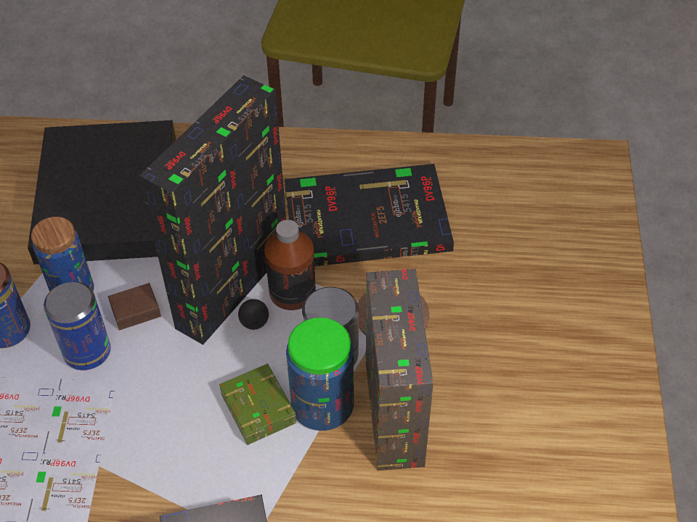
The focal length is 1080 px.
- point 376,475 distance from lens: 1.38 m.
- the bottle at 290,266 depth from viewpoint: 1.46 m.
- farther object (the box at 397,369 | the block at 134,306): The block.
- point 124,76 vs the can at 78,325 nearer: The can at 78,325.
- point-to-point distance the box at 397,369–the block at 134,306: 0.46 m.
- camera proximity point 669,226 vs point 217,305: Point 217,305.
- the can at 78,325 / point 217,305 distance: 0.19 m.
